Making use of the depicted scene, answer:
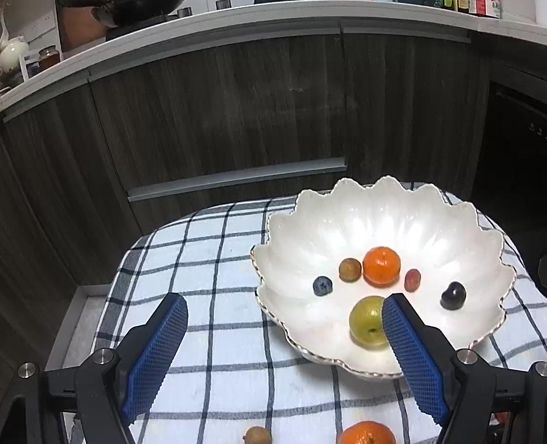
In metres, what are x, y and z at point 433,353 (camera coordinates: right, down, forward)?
(0.048, 0.040, 0.073)

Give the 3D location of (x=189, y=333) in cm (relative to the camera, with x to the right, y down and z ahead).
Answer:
(-9.6, 12.6, 31.0)

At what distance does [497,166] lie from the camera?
1.993 feet

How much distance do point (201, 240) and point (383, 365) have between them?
0.312m

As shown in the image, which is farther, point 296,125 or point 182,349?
point 296,125

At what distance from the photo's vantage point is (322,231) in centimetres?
38.9

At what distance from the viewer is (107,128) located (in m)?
0.627

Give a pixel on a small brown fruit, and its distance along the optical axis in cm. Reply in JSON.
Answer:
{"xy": [349, 269], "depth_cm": 33.0}

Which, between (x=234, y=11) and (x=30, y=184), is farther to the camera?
(x=30, y=184)

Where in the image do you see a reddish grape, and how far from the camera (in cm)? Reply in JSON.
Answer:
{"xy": [412, 280], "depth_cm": 30.7}

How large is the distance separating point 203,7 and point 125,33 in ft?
1.316

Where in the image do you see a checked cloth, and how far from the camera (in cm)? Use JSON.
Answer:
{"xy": [210, 372], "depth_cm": 26.9}

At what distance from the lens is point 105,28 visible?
87.6 centimetres

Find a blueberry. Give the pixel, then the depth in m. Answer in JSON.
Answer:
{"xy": [323, 285], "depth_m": 0.323}

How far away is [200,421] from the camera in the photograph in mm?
226

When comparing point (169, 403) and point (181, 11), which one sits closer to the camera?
point (169, 403)

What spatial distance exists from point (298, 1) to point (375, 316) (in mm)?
579

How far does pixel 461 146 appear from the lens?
2.324 ft

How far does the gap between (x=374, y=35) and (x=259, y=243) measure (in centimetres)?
52.1

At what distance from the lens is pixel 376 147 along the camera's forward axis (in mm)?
710

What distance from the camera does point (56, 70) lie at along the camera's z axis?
1.625ft

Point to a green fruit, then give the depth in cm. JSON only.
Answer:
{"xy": [365, 322], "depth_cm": 25.0}

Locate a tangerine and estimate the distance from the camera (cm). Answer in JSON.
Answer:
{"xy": [381, 267], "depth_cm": 31.2}
